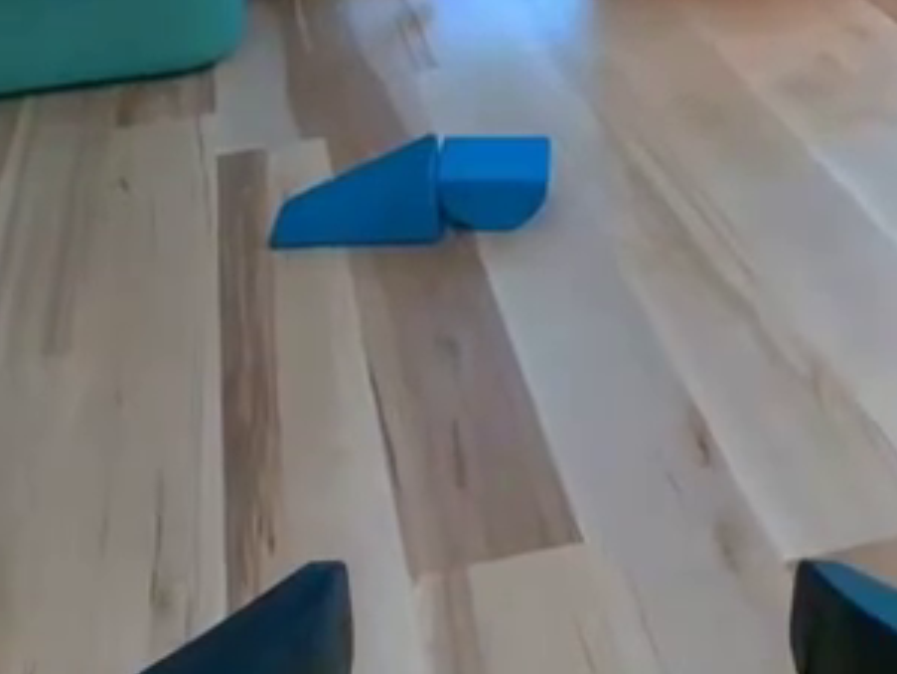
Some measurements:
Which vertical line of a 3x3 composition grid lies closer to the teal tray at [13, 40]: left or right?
Left.
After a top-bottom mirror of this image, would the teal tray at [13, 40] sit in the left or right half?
Left.
